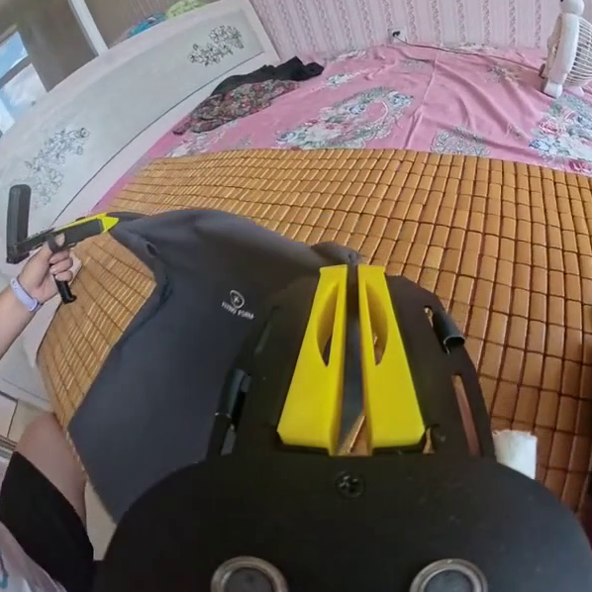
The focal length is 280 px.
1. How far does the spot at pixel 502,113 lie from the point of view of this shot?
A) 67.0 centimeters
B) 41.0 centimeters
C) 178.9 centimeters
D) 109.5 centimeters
B)
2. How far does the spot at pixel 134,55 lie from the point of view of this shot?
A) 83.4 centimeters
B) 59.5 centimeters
A)
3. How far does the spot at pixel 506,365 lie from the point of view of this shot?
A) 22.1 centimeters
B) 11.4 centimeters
A)
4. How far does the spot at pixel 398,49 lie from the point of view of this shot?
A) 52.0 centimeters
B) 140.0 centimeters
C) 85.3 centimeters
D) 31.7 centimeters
C)
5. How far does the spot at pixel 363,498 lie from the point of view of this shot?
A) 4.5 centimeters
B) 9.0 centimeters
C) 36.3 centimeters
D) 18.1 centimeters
A)
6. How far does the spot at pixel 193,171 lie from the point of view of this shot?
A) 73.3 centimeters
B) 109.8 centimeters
A)
